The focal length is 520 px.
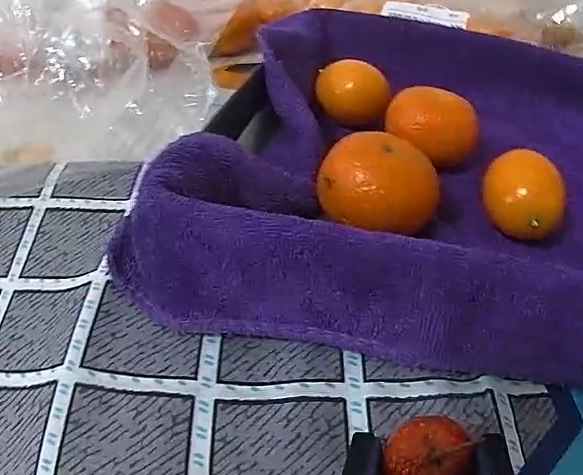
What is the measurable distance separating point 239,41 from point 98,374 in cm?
25.2

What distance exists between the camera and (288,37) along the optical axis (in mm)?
240

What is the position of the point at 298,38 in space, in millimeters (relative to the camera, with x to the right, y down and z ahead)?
(-1, -99, 244)

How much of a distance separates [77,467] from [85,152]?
0.491ft

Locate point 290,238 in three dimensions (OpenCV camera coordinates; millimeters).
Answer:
(0, 0, 131)

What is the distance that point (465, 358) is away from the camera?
0.437ft

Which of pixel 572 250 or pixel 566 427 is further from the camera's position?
pixel 572 250

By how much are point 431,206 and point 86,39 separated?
0.211 metres

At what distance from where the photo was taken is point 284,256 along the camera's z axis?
0.134 m

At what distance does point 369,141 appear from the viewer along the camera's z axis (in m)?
0.168

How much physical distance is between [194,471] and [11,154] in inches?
7.26

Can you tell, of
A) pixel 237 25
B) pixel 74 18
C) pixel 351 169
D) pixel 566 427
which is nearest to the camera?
pixel 566 427

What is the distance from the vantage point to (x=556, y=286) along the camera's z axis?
118 mm

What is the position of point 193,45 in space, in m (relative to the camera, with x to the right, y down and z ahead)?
(-0.055, -0.099, 0.254)

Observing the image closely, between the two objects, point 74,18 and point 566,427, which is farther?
point 74,18

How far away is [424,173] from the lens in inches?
6.54

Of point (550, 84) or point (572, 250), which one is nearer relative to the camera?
point (572, 250)

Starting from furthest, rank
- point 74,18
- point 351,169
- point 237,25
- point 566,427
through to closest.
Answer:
1. point 237,25
2. point 74,18
3. point 351,169
4. point 566,427

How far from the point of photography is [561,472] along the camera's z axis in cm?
11.2

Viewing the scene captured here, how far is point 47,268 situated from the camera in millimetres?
175

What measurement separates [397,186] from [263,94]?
0.090 metres

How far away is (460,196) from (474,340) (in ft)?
0.264

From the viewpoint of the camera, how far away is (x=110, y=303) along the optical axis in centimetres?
16.0
